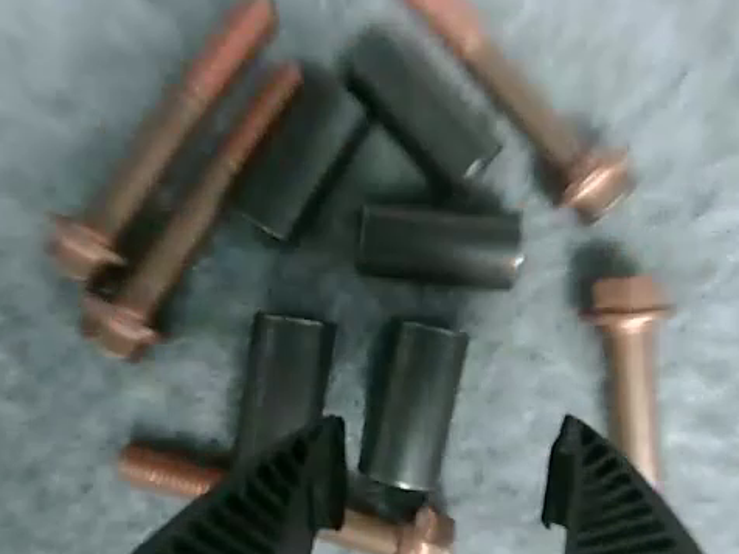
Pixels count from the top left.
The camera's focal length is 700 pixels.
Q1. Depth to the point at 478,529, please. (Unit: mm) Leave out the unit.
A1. 153

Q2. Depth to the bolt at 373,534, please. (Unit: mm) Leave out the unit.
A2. 145

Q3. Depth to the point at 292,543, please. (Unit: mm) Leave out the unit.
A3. 102

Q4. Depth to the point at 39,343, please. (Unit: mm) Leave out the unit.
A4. 160

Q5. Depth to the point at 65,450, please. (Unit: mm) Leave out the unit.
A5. 158

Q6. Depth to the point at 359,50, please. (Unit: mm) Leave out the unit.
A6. 154

